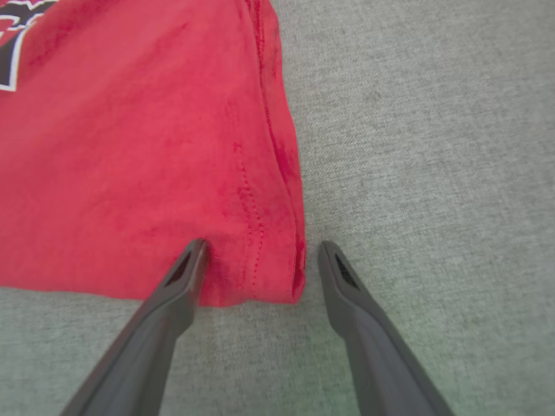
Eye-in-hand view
Question: From the camera's viewpoint, is the spot at 33,294 closer in than the spot at 553,297? (yes/no)
Answer: No

Question: Which is farther away in this picture, the spot at 121,29 or the spot at 457,222?
Answer: The spot at 121,29

Question: Can you measure the spot at 116,253 to the spot at 446,56? No need to be exact.
Answer: 6 inches

